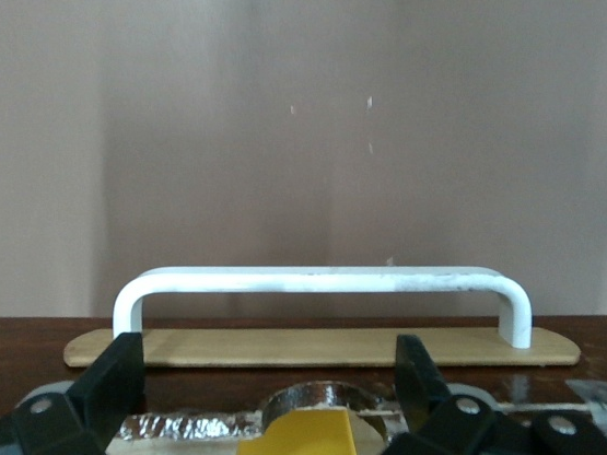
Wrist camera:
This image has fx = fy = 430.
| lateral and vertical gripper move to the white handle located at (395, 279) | Right by 5 cm / up by 2 cm |
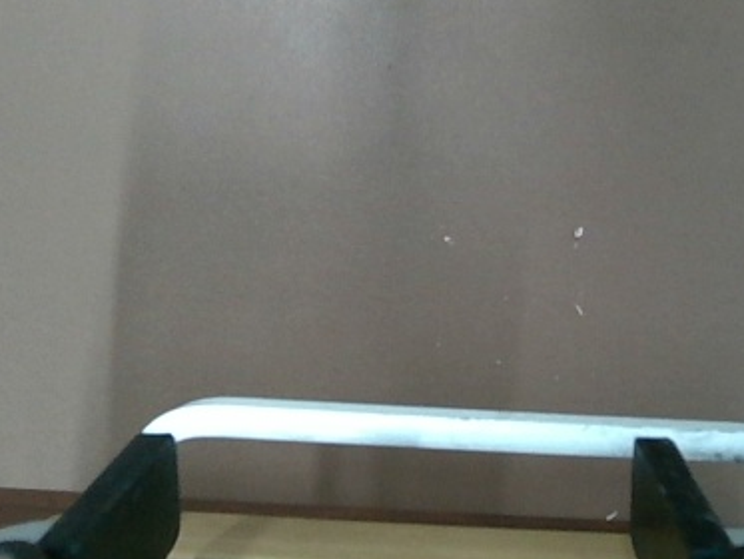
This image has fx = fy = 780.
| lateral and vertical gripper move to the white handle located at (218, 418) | Left by 4 cm / up by 1 cm |
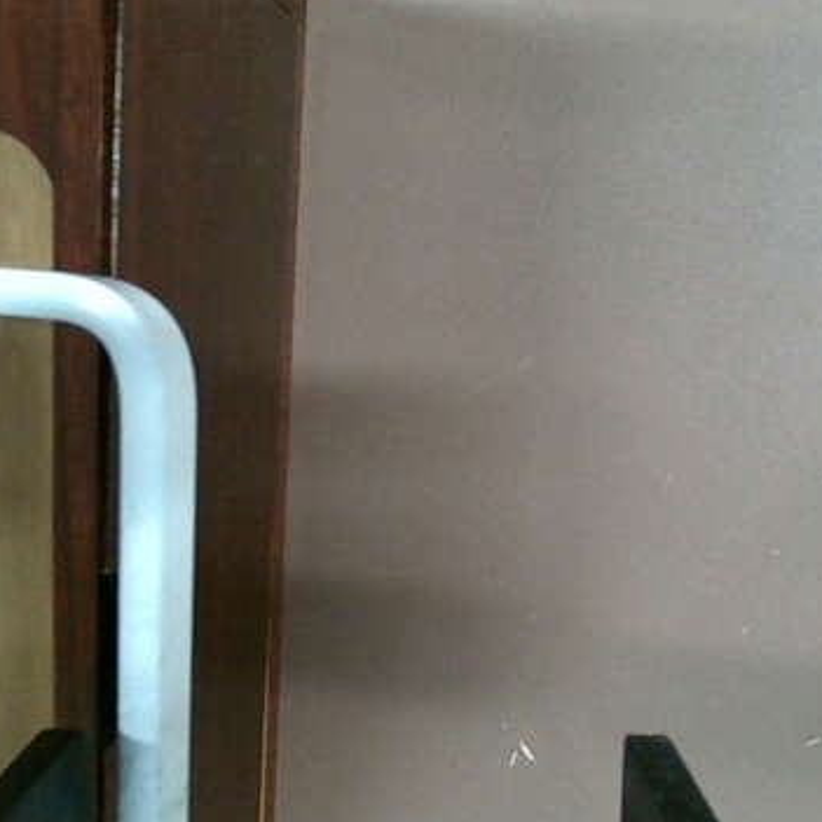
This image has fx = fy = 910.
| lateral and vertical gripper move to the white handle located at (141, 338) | Left by 3 cm / up by 8 cm |
